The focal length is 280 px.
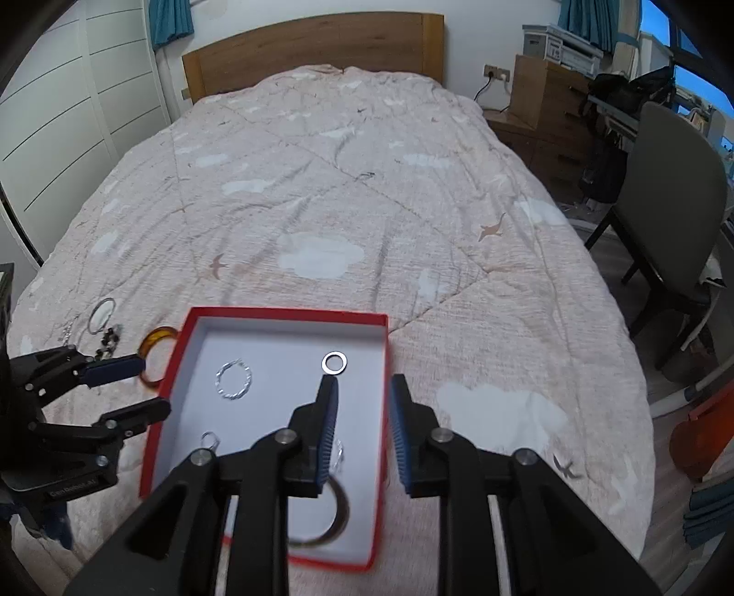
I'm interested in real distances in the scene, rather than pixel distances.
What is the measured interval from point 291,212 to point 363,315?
247mm

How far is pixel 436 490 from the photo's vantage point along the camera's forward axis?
0.215 feet

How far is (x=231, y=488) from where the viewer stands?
6.3 centimetres

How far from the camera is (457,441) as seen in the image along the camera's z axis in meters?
0.074

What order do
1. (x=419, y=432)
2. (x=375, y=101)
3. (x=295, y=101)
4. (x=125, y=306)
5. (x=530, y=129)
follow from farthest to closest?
(x=530, y=129), (x=295, y=101), (x=375, y=101), (x=125, y=306), (x=419, y=432)

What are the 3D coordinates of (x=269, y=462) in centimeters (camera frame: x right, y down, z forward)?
(-2.5, 4.1, 6.5)

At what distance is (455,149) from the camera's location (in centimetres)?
53.8

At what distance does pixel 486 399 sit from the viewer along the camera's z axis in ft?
0.708

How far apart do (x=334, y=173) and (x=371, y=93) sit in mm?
649

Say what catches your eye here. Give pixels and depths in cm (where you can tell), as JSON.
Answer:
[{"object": "pink quilt", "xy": [367, 206], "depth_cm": 39.5}, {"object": "dark bangle", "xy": [337, 514]}, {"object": "thin silver bangle", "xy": [101, 314]}, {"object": "grey chair", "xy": [675, 220]}, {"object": "red box", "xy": [275, 313], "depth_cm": 24.6}, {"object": "amber bangle", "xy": [154, 342]}]

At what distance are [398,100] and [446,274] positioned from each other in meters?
0.826

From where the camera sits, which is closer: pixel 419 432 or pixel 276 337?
pixel 419 432

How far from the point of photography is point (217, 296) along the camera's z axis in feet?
0.980

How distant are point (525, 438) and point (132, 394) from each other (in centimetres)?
39.5

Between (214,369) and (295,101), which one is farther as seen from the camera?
(295,101)

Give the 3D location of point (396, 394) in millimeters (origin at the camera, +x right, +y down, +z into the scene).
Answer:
(13, 33, 104)

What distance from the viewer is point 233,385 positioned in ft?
0.789

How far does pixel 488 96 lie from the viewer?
121.2 centimetres
